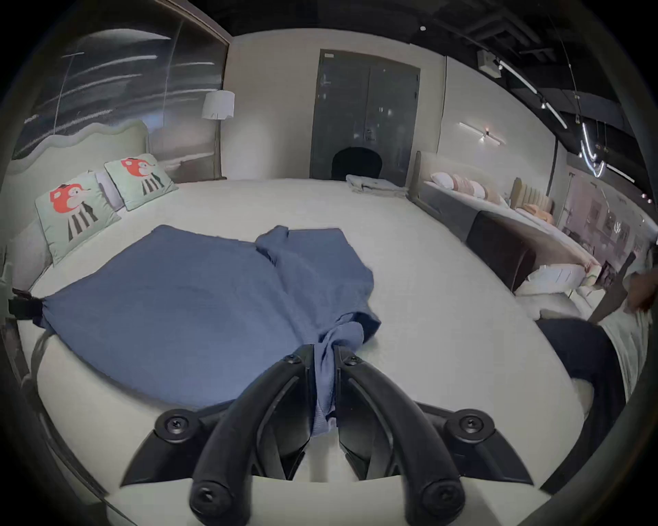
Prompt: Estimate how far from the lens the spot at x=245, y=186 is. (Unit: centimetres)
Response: 93.9cm.

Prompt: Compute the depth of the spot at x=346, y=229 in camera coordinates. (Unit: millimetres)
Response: 498mm.

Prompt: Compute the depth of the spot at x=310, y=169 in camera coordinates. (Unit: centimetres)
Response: 256.6cm.

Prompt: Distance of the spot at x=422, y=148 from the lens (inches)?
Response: 93.0in.

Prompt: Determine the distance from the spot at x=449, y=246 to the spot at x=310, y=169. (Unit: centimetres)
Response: 252.3cm.

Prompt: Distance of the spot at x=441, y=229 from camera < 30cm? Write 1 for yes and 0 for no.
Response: 0

